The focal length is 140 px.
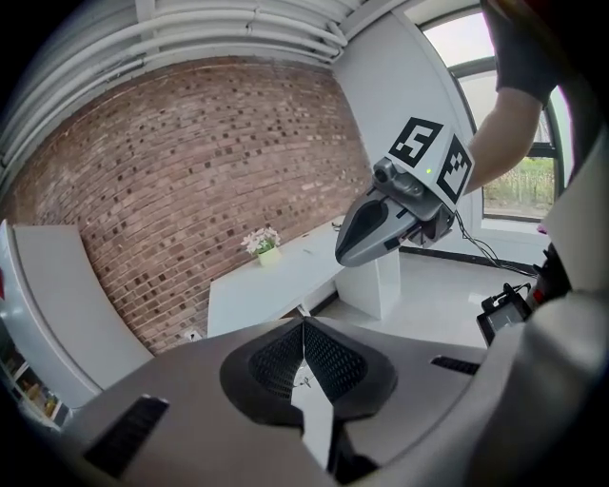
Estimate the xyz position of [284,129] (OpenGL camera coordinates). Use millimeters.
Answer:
(-176, 941, -996)

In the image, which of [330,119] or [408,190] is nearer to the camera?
[408,190]

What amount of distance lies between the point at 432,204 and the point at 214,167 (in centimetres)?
109.8

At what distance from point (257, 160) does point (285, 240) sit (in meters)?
0.640

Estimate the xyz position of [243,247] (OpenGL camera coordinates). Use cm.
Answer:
(-43.5, -2.5, -95.9)

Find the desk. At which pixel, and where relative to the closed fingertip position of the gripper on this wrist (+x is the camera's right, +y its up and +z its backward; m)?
(277, 275), offset (-0.139, -0.092, -0.545)

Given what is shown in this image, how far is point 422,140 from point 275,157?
1.115 metres

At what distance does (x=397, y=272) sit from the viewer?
41.83 inches

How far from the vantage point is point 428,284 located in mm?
1094

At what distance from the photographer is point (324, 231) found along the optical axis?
3.446 ft

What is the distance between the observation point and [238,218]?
92.0 centimetres

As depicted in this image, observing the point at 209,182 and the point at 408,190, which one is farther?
the point at 209,182

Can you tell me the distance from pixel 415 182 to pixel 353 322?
120.5cm

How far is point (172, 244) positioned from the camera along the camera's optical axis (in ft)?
2.349

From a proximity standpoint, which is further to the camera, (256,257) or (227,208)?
(256,257)

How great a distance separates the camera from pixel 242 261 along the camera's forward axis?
37.92 inches

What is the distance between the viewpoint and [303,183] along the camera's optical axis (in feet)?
3.748

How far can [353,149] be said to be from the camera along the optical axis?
1.409 m
